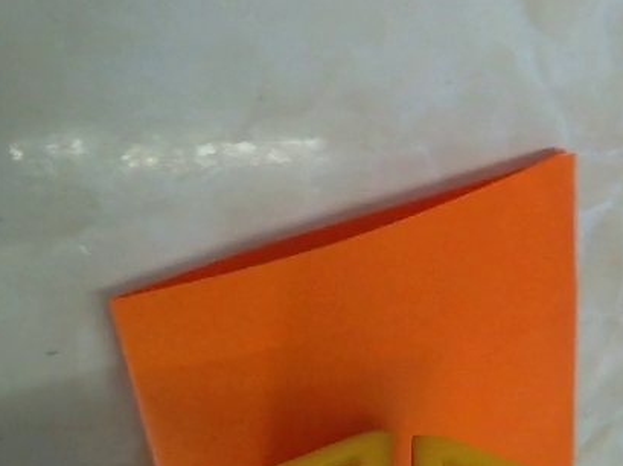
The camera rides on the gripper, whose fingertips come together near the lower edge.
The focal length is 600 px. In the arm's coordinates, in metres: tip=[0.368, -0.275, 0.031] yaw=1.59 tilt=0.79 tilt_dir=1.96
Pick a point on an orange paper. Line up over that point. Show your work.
Orange paper: pixel (416, 317)
Spot straight below the gripper: (359, 438)
Gap right in the image: about 0.012 m
Gap up in the image: about 0.019 m
Image right, in the arm's axes = (cos(yaw), sin(yaw)) = (cos(1.59), sin(1.59)) = (-0.019, 1.000)
Image up, in the arm's axes = (-sin(yaw), cos(yaw)) = (-1.000, -0.019)
Move = gap right * image right + gap up * image up = 0.012 * (-0.019, 1.000) + 0.019 * (-1.000, -0.019) = (-0.019, 0.012) m
New position = tip + move = (0.368, -0.275) + (-0.019, 0.012) = (0.349, -0.263) m
Length of the move = sqrt((-0.019)^2 + 0.012^2) = 0.022 m
Lined up already (within 0.02 m)? 0.022 >= 0.02, so no
